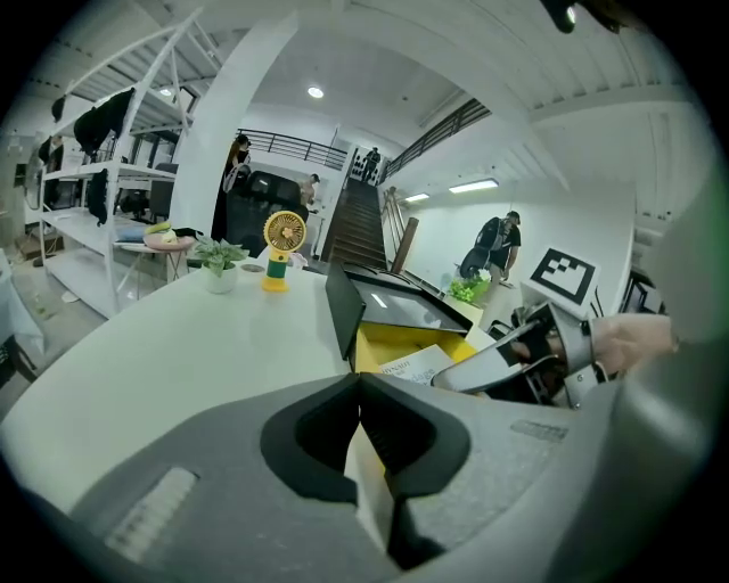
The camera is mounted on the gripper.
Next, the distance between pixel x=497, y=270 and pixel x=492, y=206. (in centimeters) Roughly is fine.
190 cm

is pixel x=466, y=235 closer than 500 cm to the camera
yes

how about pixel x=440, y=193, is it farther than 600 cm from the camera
no

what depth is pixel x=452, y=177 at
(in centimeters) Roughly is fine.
312 cm

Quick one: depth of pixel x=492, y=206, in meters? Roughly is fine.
2.65 m

